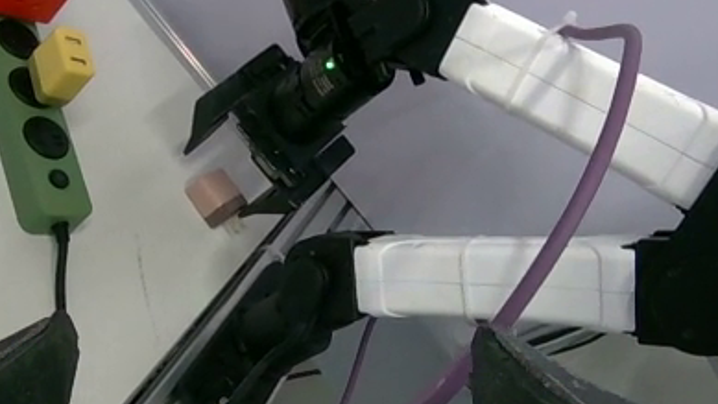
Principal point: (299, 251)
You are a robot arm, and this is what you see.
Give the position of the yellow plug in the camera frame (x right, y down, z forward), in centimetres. (-16.8, -13.5, 51.1)
